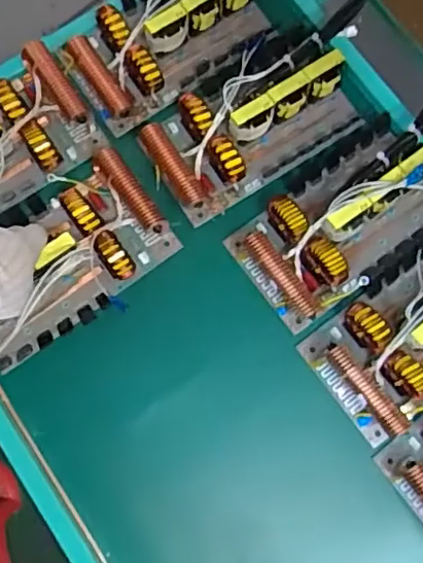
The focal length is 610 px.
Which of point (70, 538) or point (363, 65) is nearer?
point (70, 538)

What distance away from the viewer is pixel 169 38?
648 mm

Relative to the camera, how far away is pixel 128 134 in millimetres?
671

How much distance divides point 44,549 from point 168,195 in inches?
18.01

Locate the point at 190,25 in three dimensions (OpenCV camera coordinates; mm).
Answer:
(-23, -283, 657)

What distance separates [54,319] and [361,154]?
14.73 inches

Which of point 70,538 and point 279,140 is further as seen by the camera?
point 279,140

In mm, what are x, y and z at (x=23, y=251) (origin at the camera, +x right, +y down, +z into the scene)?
(-168, -27, 540)

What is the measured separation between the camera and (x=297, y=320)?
24.55 inches

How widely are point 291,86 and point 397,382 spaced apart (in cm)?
32.1

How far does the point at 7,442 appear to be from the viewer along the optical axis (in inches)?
23.28

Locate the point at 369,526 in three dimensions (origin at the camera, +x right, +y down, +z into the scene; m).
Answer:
(0.158, 0.243, 0.613)

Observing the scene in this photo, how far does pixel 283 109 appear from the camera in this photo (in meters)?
0.641

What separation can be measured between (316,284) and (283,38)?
0.936 ft

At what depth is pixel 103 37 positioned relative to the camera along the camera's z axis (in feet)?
2.220

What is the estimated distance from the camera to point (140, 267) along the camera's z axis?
638 mm

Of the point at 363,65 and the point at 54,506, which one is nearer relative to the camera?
the point at 54,506

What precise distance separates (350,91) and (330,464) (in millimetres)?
407

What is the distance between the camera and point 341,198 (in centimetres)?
59.4

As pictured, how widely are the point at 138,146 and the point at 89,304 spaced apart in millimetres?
186

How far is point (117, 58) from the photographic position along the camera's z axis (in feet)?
2.156
